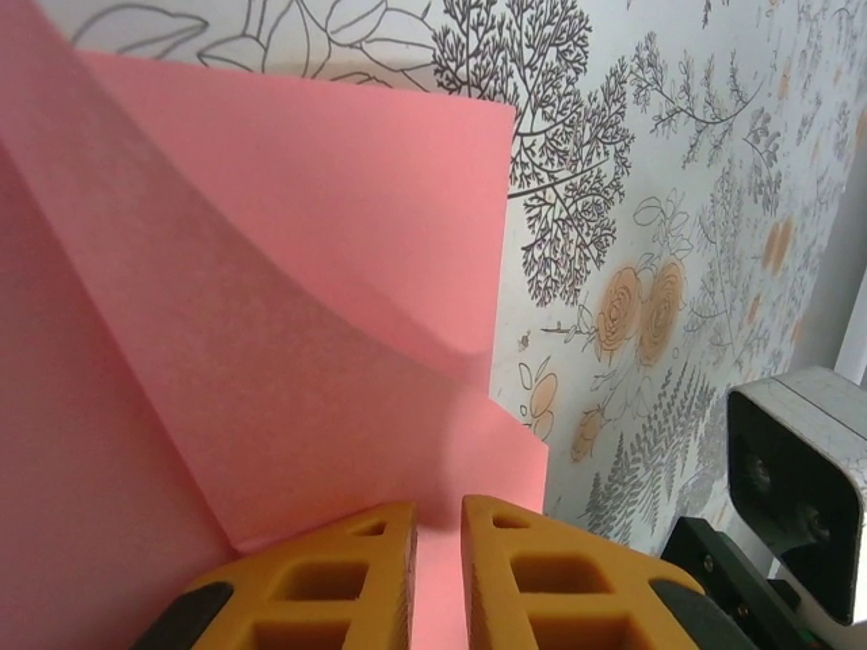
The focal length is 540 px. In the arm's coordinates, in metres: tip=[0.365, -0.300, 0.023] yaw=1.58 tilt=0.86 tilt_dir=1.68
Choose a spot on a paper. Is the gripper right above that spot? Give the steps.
Paper: pixel (302, 423)
Where the gripper would land: (420, 513)
Offset right in the image ~ -0.021 m
Offset up in the image ~ 0.028 m
Image right, in the arm's axes = (cos(yaw), sin(yaw)) = (cos(1.58), sin(1.58)) = (-0.009, 1.000)
Image up, in the arm's axes = (-sin(yaw), cos(yaw)) = (-1.000, -0.009)
Move = offset right * image right + offset up * image up = -0.021 * (-0.009, 1.000) + 0.028 * (-1.000, -0.009) = (-0.028, -0.021) m
Target = tip + move = (0.365, -0.300) + (-0.028, -0.021) = (0.337, -0.321) m
Distance to move = sqrt((-0.028)**2 + (-0.021)**2) = 0.035 m
Lined up (within 0.02 m)? 0.035 >= 0.02, so no
